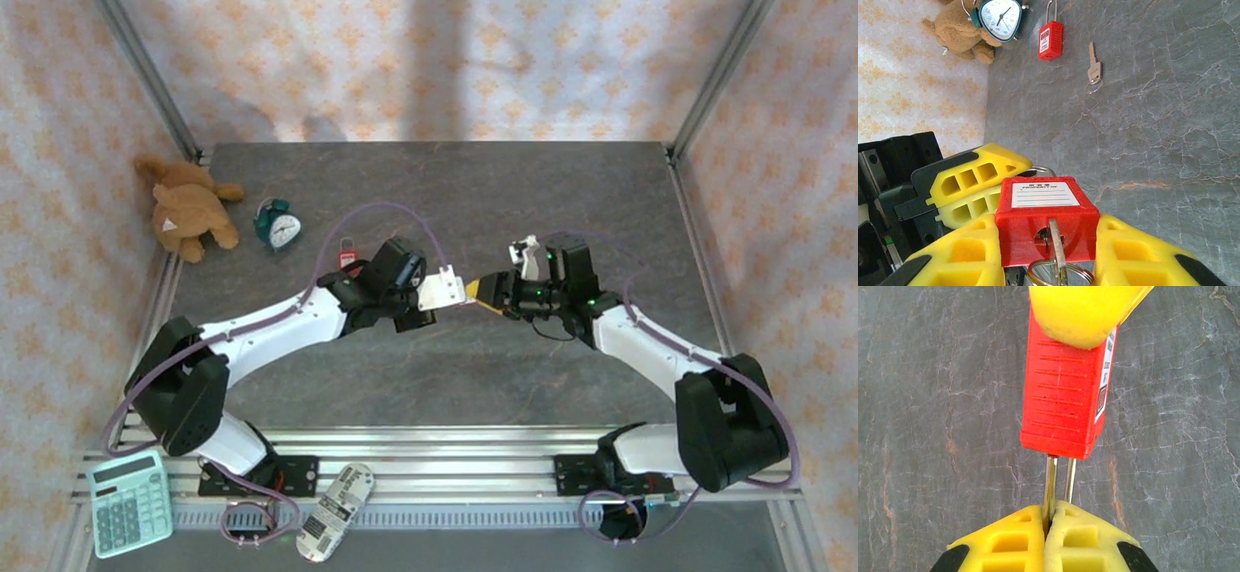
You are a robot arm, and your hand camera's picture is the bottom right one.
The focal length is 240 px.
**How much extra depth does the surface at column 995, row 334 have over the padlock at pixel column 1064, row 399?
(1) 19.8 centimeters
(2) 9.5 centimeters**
1

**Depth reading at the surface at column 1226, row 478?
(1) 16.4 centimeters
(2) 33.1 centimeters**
1

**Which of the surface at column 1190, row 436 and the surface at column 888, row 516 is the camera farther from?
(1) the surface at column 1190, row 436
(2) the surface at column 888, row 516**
2

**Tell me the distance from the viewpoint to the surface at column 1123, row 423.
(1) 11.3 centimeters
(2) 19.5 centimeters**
2

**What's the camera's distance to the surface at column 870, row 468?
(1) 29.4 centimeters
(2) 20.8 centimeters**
1

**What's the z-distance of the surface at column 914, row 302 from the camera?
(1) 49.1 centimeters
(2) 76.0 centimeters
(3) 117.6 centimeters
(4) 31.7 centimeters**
4

